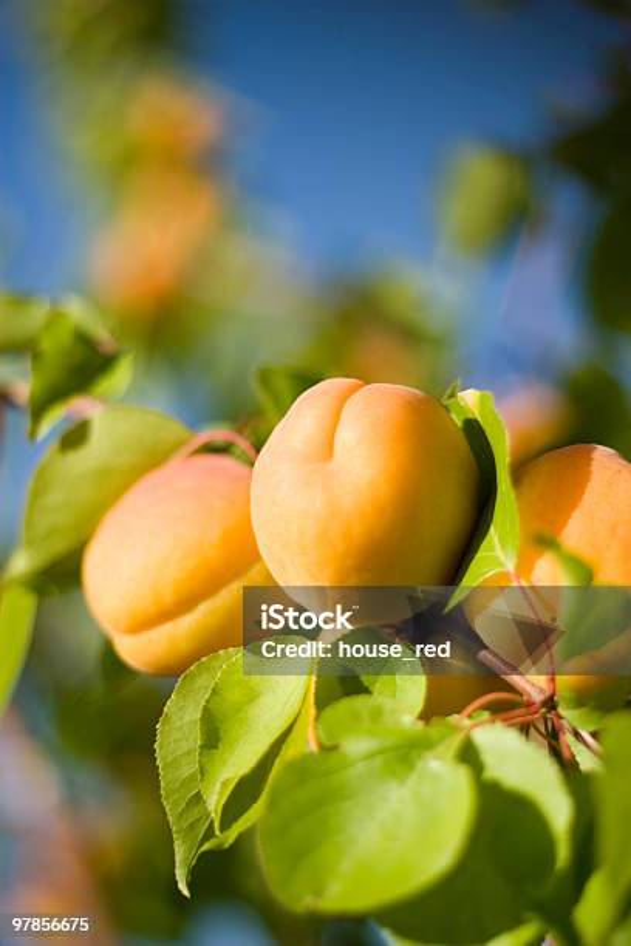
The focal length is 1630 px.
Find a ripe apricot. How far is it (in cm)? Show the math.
Pixel: (364, 489)
Endpoints: (252, 506), (477, 472)
Size in pixels = √((477 − 252)² + (506 − 472)²) = 228 px
Actual size ≈ 4.7 cm
Distance from the camera = focal length × actual size / size in pixels = 1630 × 4.7 / 228 = 33.6 cm
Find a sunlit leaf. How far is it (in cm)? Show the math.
Pixel: (495, 490)
Endpoints: (481, 391), (492, 574)
Size in pixels = √((492 − 481)² + (574 − 391)²) = 183 px
Actual size ≈ 3.7 cm
Distance from the camera = focal length × actual size / size in pixels = 1630 × 3.7 / 183 = 33.0 cm
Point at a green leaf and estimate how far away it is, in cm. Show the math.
Pixel: (187, 761)
Endpoints: (181, 891), (200, 662)
Size in pixels = √((200 − 181)² + (891 − 662)²) = 230 px
Actual size ≈ 5.0 cm
Distance from the camera = focal length × actual size / size in pixels = 1630 × 5.0 / 230 = 35.4 cm
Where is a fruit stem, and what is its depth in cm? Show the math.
Pixel: (542, 622)
Endpoints: (515, 572), (555, 693)
Size in pixels = √((555 − 515)² + (693 − 572)²) = 127 px
Actual size ≈ 2.6 cm
Distance from the camera = focal length × actual size / size in pixels = 1630 × 2.6 / 127 = 33.4 cm
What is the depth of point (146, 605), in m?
0.38
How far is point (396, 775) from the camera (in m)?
0.30
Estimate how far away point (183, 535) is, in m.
0.38
